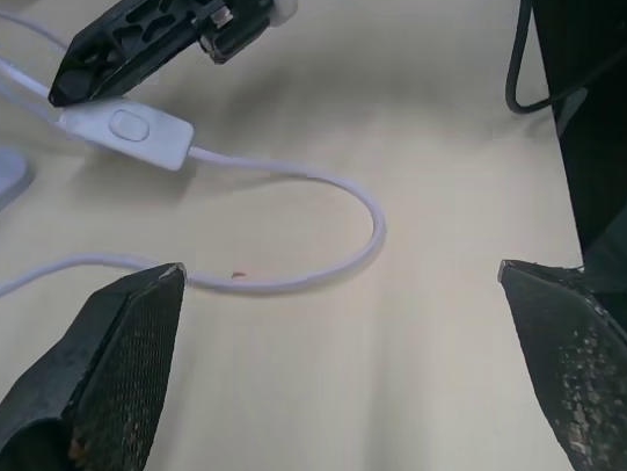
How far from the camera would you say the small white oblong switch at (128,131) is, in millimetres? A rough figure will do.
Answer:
222 millimetres
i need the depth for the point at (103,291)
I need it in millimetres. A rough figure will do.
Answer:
78 millimetres
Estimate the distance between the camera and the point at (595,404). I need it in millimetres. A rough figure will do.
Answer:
70 millimetres
